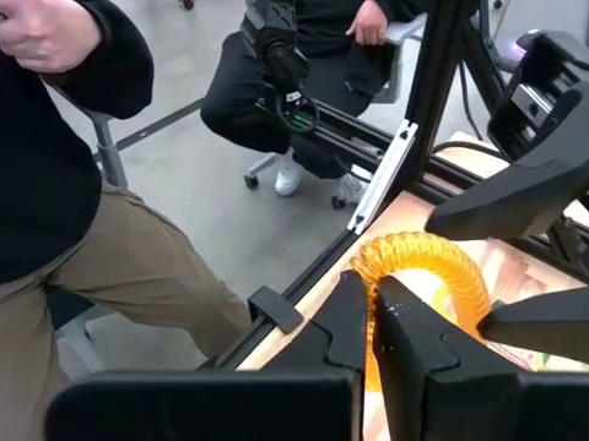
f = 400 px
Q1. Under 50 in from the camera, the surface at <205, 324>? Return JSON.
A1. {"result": true}

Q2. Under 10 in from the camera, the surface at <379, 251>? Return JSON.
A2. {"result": true}

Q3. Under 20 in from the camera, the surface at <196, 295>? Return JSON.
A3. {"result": false}

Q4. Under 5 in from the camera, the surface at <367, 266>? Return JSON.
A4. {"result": true}

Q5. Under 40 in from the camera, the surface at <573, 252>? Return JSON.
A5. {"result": true}

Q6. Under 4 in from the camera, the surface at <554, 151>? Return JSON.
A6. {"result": false}

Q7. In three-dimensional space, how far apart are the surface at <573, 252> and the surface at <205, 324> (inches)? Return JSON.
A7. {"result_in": 25.4}

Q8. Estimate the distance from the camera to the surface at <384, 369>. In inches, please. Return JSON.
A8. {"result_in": 3.3}

